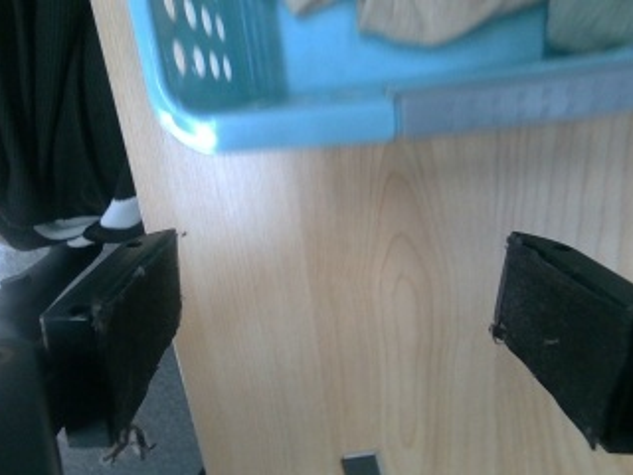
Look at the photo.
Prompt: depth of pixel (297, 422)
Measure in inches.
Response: approx. 9.7 inches

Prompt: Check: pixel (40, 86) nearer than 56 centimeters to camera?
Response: yes

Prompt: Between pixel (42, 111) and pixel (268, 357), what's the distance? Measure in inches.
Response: approx. 7.6 inches

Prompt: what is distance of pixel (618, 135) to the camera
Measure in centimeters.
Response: approx. 19.2 centimeters

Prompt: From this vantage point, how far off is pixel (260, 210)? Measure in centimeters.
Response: approx. 20.9 centimeters

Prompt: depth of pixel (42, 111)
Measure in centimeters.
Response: approx. 24.1 centimeters

